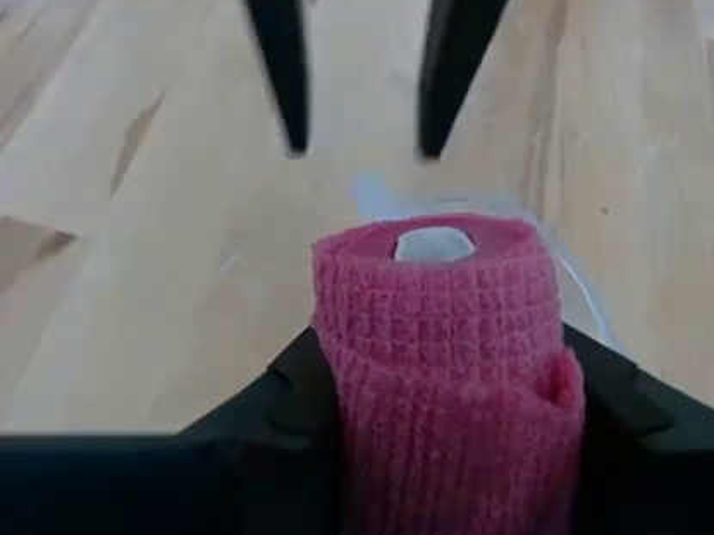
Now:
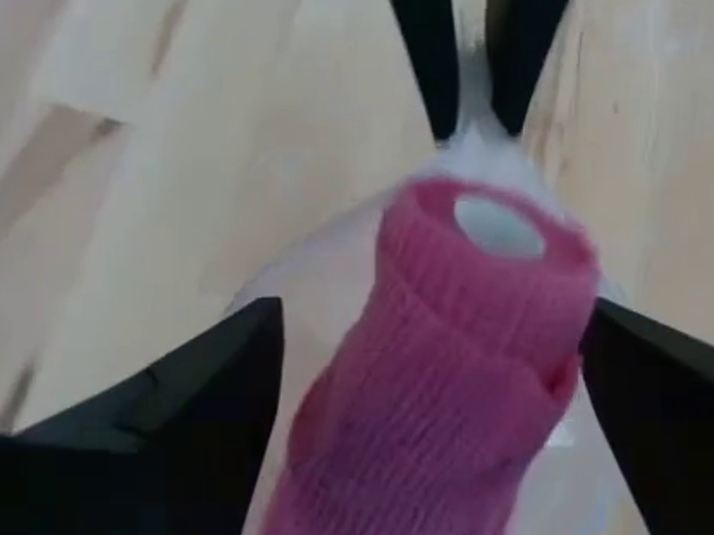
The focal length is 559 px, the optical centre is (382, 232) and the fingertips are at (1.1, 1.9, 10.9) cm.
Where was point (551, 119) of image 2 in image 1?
[542, 221]
